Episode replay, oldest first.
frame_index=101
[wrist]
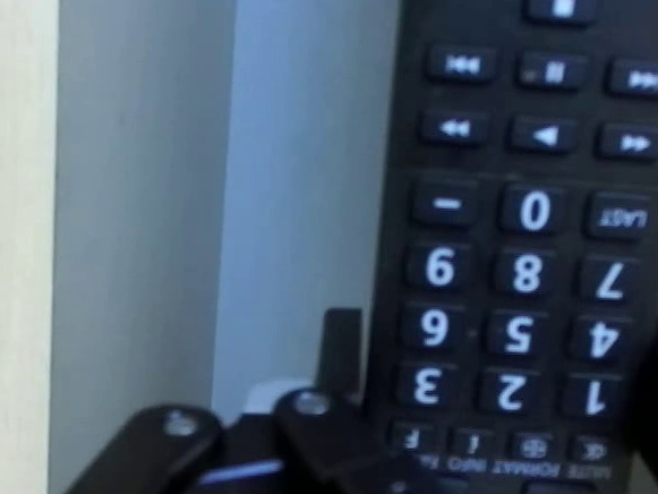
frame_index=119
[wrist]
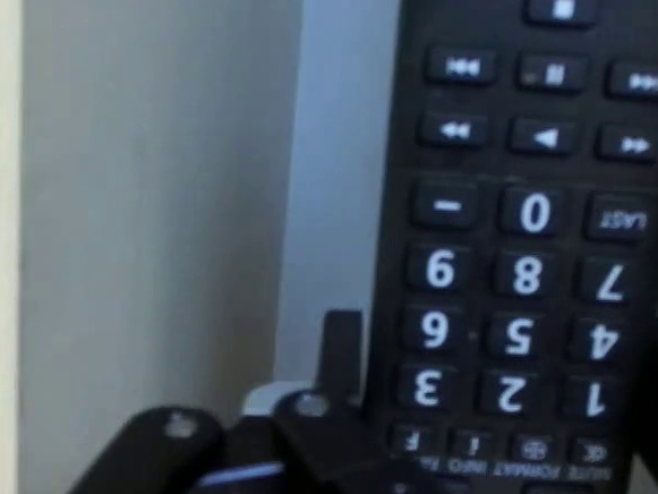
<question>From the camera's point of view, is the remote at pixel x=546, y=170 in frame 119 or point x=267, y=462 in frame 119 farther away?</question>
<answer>remote at pixel x=546, y=170 in frame 119</answer>
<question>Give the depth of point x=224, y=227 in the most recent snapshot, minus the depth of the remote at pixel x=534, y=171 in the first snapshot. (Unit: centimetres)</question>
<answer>10.3</answer>
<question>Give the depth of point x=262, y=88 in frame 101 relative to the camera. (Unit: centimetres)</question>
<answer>39.0</answer>
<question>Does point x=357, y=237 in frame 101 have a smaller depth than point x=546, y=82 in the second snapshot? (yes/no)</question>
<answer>No</answer>
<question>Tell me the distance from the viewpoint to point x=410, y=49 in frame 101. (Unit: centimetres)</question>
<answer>13.5</answer>
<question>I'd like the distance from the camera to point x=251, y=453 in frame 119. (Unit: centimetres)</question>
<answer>11.9</answer>
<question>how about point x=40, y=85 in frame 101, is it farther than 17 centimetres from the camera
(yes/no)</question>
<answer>Yes</answer>
